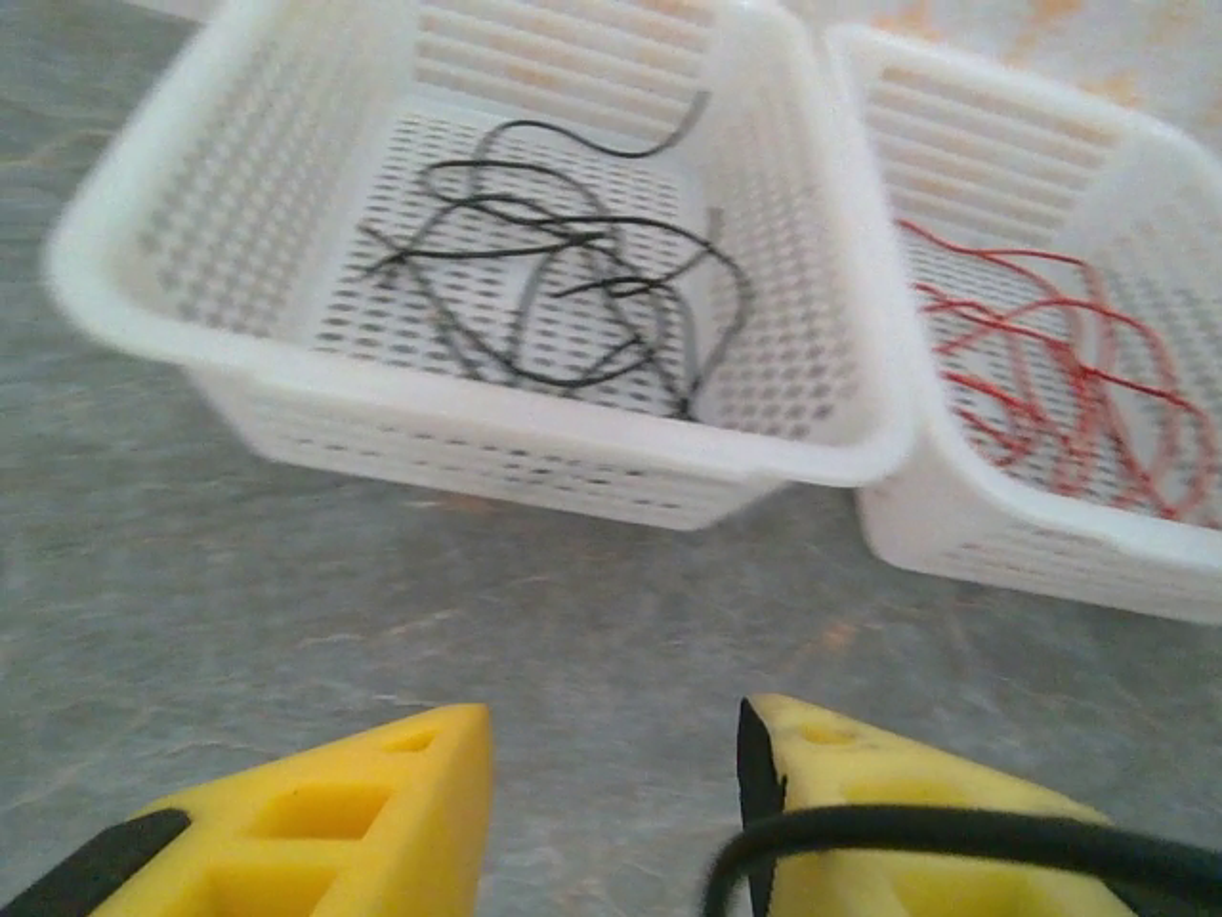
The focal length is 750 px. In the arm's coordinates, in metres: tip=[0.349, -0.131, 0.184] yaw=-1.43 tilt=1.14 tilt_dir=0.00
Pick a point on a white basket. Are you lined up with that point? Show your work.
White basket: pixel (210, 247)
Spot straight below the gripper: (452, 915)
Gap right in the image ≈ -0.117 m
Gap up in the image ≈ 0.191 m
Image right, in the arm's axes = (cos(yaw), sin(yaw)) = (cos(-1.43), sin(-1.43)) = (0.140, -0.990)
Image up, in the arm's axes = (-sin(yaw), cos(yaw)) = (0.990, 0.140)
Move = gap right × image right + gap up × image up = -0.117 × (0.140, -0.990) + 0.191 × (0.990, 0.140) = (0.173, 0.143) m
New position = tip + move = (0.349, -0.131) + (0.173, 0.143) = (0.522, 0.012) m
Length of the move = √(0.173² + 0.143²) = 0.224 m
Lined up (within 0.02 m)? 0.224 ≥ 0.02, so no
